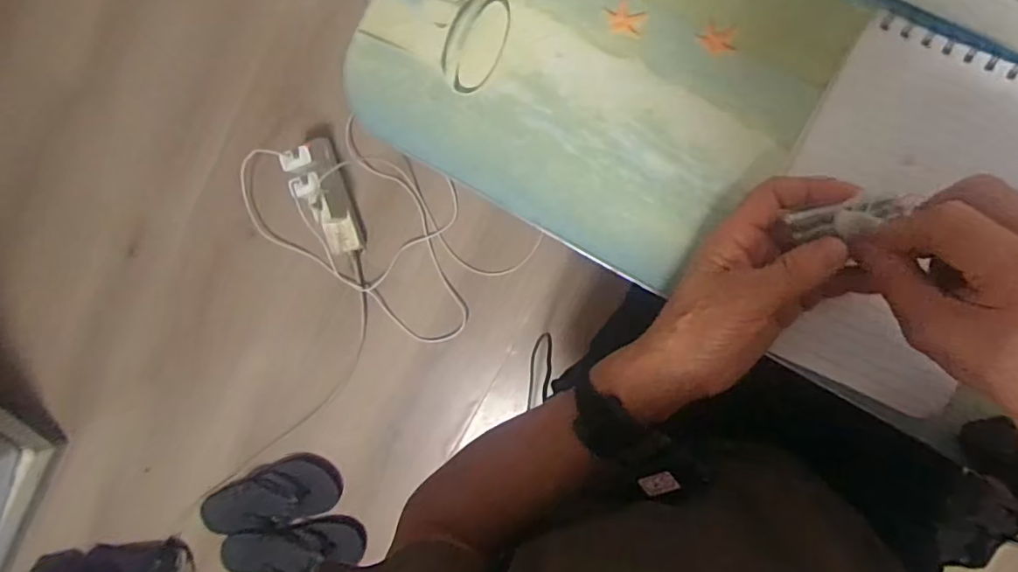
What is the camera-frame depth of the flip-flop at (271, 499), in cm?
98.5
